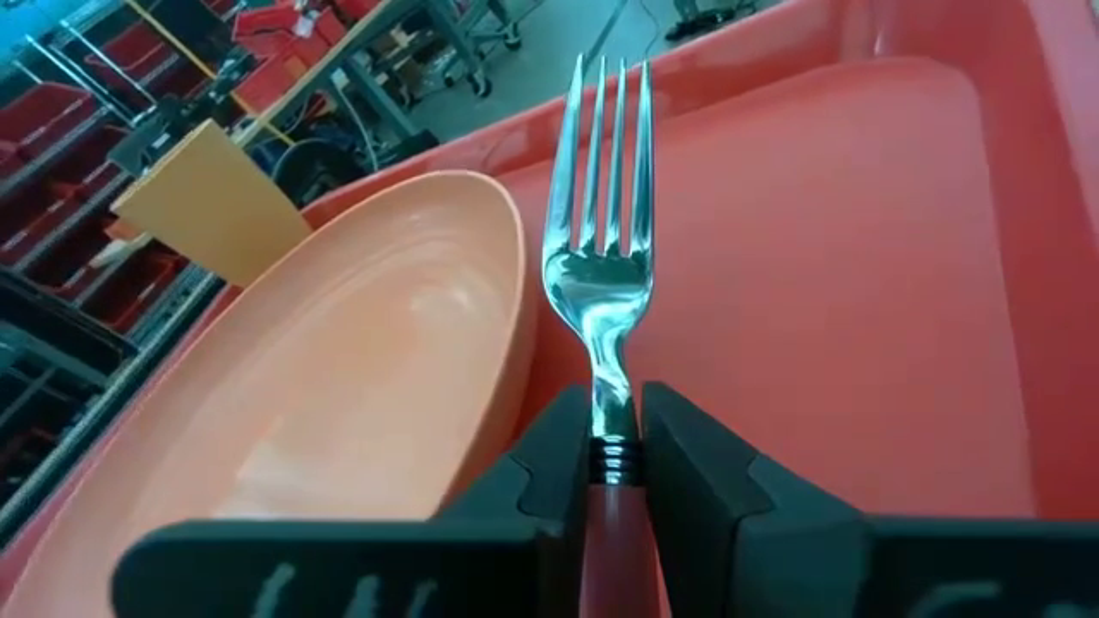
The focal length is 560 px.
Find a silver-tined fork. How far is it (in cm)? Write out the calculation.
Position in the image: (596, 277)
Opposite edges: (543, 269), (651, 271)
Apparent size = sqrt((651 - 543)**2 + (271 - 269)**2) = 108 px
Real size ~ 2.3 cm
Depth = focal length * real size / apparent size = 560 * 2.3 / 108 = 11.9 cm
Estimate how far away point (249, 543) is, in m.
0.04
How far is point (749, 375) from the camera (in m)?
0.14
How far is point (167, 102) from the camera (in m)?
2.20
